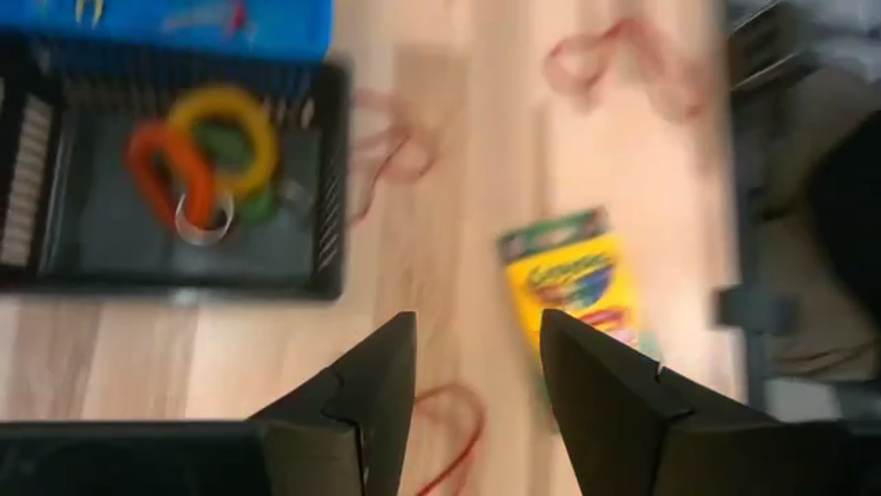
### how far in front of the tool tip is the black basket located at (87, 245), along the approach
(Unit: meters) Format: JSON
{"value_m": 0.105}

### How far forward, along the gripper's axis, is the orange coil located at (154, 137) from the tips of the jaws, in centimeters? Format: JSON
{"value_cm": 11.1}

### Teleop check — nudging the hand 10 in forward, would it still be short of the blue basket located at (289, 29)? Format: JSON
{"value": false}

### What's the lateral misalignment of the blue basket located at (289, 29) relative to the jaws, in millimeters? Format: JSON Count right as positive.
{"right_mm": -99}

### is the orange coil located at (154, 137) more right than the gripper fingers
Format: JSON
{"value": false}

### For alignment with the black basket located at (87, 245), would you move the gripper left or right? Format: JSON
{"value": "left"}

